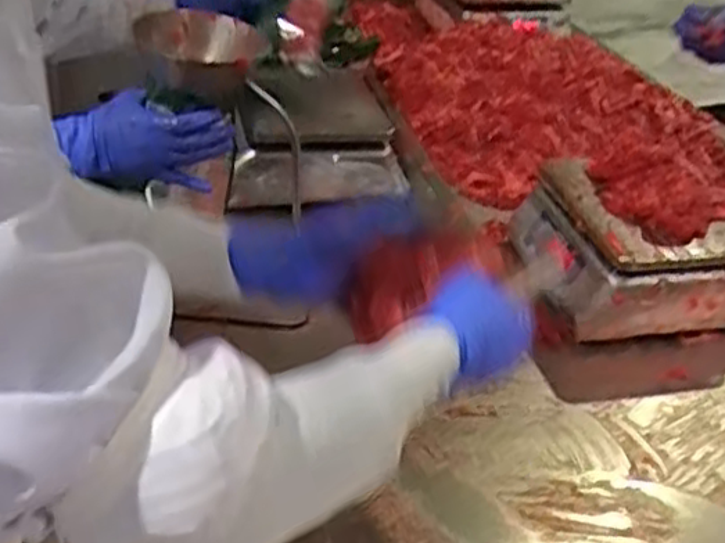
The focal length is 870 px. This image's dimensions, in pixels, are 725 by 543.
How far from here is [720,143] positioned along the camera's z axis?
129.4cm

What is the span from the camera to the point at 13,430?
31.8 cm

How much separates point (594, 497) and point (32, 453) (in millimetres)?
573

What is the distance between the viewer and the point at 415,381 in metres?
0.529

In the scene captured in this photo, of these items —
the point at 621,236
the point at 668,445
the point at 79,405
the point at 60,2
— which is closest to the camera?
the point at 79,405

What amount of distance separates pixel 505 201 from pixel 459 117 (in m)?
0.164

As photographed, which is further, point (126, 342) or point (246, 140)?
point (246, 140)

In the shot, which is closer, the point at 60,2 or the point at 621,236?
the point at 621,236

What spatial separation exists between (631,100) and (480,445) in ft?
2.403

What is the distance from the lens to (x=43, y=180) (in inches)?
13.91

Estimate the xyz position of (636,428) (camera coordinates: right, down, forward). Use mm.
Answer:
(266, 153, 857)

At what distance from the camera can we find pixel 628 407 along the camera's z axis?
89.1 centimetres

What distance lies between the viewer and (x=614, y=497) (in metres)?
0.779

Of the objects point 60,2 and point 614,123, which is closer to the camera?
point 60,2

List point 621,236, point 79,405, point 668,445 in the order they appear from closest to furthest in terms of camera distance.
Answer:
point 79,405, point 668,445, point 621,236

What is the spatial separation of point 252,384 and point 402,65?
1.050 metres

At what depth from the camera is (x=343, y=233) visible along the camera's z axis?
3.591 feet

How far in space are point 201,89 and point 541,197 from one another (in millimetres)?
437

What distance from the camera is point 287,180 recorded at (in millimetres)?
1013

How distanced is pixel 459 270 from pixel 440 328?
9.1 cm

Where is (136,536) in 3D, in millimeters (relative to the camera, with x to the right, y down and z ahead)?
(-97, 114, 372)

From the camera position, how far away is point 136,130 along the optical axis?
84.3 centimetres

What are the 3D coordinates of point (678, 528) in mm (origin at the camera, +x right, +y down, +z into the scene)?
(271, 221, 760)
